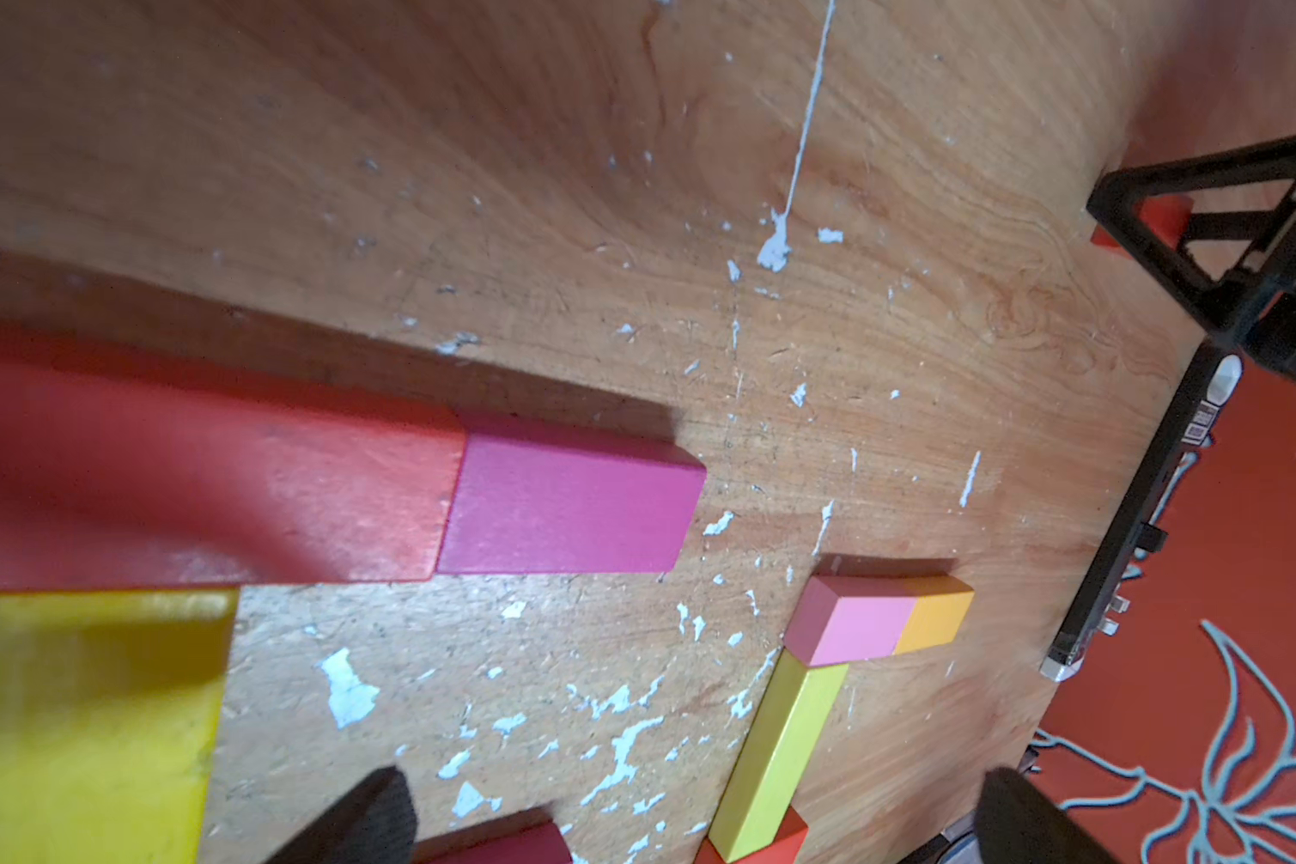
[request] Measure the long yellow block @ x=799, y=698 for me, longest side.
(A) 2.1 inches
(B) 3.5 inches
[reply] B
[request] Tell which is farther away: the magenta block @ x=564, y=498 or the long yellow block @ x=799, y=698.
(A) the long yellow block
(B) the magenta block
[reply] A
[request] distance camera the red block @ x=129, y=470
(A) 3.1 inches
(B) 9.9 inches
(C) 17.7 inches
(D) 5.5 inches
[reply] A
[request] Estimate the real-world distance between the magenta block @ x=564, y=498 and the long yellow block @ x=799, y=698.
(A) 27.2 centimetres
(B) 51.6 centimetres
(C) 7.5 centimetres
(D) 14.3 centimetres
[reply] D
